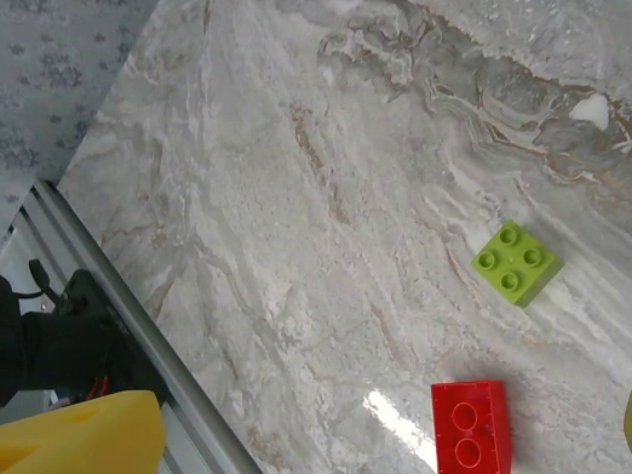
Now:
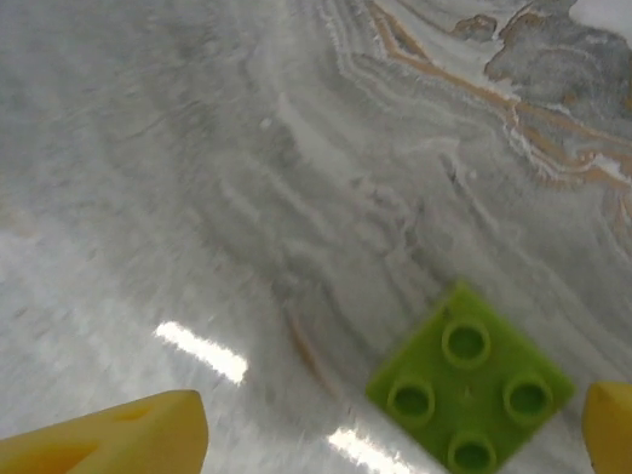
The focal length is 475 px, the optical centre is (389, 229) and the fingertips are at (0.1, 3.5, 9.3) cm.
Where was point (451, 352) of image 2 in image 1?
[501, 240]
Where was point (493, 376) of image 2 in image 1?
[518, 250]
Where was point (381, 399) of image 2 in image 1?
[474, 263]
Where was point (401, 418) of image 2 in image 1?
[481, 269]
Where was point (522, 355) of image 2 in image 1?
[530, 242]
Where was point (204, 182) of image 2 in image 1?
[417, 197]
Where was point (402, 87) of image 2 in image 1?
[498, 153]
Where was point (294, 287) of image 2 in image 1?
[451, 237]
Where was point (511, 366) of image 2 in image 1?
[525, 245]
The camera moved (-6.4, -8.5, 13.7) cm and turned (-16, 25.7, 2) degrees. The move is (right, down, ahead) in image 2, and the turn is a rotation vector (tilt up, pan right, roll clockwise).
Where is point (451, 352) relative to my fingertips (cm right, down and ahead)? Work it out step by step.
In image 1: (501, 240)
Lens distortion: small
With the camera's turn undone = (501, 240) rotated by (16, -25.7, -2) degrees = (281, 102)
Shift in y = 102 - 352 = -250 px
Pixels from centre = 102 - 229 = -127 px
Depth = (focal length · move down - pixels from centre · move ahead) / shift = (475 · (-8.5) - (-127) · 13.7) / (-250) = (-4037.5 - (-1739.9)) / (-250) = -2297.6 / (-250) = 9.2 cm
Right of the camera = (x - centre x) · depth / focal length = (451 - 389) · 9.2 / 475 = 1.2 cm
Down from the camera = (y - centre y) · depth / focal length = (352 - 229) · 9.2 / 475 = 2.4 cm
Offset = (right, down, depth) - fingertips = (1.2, 2.4, 9.2) - (0.1, 3.5, 9.3) = (1.1, -1.1, -0.1) cm
Between the fingers? maybe
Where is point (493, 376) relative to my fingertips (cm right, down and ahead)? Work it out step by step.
In image 1: (518, 250)
Lens distortion: small
With the camera's turn undone = (518, 250) rotated by (16, -25.7, -2) degrees = (298, 113)
Shift in y = 113 - 376 = -263 px
Pixels from centre = 113 - 229 = -116 px
Depth = (focal length · move down - pixels from centre · move ahead) / shift = (475 · (-8.5) - (-116) · 13.7) / (-263) = (-4037.5 - (-1589.2)) / (-263) = -2448.3 / (-263) = 9.3 cm
Right of the camera = (x - centre x) · depth / focal length = (493 - 389) · 9.3 / 475 = 2.0 cm
Down from the camera = (y - centre y) · depth / focal length = (376 - 229) · 9.3 / 475 = 2.9 cm
Offset = (right, down, depth) - fingertips = (2.0, 2.9, 9.3) - (0.1, 3.5, 9.3) = (1.9, -0.6, 0.0) cm
Between the fingers? yes
